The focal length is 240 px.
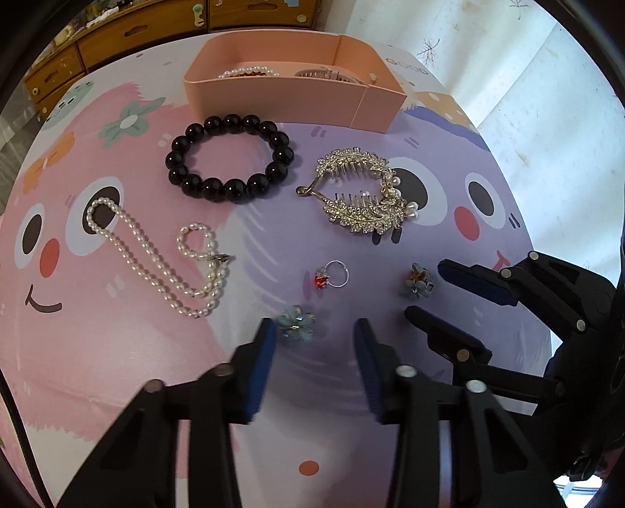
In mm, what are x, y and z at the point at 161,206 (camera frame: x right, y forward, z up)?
(-103, 139, 40)

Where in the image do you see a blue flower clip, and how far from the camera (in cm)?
(295,321), 13.5 cm

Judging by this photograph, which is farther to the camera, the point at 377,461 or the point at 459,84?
the point at 459,84

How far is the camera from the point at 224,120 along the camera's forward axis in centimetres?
15.5

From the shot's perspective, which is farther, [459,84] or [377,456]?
[459,84]

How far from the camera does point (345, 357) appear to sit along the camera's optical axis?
5.26 inches

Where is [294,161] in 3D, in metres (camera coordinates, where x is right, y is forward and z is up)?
(-0.012, 0.166, 0.076)

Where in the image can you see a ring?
(332, 274)

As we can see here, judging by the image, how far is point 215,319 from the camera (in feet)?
0.417

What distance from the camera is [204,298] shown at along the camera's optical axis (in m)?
0.129

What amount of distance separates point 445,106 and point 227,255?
343mm

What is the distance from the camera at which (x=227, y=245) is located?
14.0 cm

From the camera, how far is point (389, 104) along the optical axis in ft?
0.516

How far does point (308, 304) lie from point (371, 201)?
8.2 cm

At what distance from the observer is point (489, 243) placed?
0.598 ft

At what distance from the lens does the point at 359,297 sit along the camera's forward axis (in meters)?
0.145

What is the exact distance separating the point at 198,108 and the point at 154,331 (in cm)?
16.6

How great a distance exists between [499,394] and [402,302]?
0.088m

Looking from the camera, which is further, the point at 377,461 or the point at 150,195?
the point at 150,195
